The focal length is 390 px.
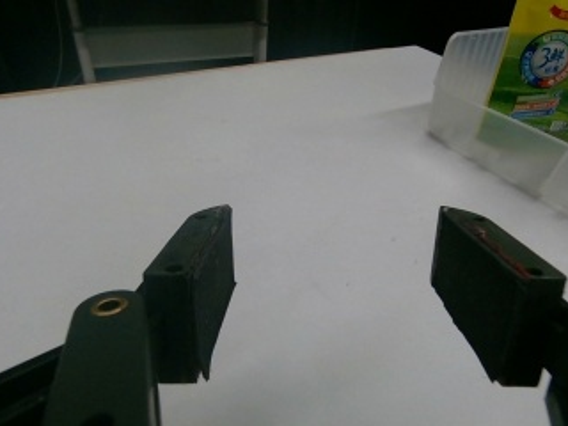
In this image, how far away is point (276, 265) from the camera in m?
0.234

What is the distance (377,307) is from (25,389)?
0.594 feet

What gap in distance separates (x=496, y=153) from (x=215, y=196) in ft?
0.780

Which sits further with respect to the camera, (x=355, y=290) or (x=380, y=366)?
(x=355, y=290)

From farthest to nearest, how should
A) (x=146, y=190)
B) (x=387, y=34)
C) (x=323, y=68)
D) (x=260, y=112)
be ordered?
(x=387, y=34), (x=323, y=68), (x=260, y=112), (x=146, y=190)

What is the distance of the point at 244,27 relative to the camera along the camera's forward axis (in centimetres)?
170.0

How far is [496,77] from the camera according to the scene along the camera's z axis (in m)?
0.309

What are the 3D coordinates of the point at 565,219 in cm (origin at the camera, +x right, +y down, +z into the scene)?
(22.1, 0.5, 29.4)

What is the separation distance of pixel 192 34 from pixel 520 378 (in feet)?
5.889

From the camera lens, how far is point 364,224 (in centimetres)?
27.0

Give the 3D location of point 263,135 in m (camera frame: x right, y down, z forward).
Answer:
(-0.019, -0.071, 0.356)

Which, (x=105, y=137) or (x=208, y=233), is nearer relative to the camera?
(x=208, y=233)

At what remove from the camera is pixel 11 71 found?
1.385 metres

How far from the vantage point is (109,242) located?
9.39 inches

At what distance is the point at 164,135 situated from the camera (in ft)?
1.121

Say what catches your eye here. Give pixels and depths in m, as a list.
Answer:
- tray [542, 164]: 0.293 m

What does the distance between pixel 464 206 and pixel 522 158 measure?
0.067 m

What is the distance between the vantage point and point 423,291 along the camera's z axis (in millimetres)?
226
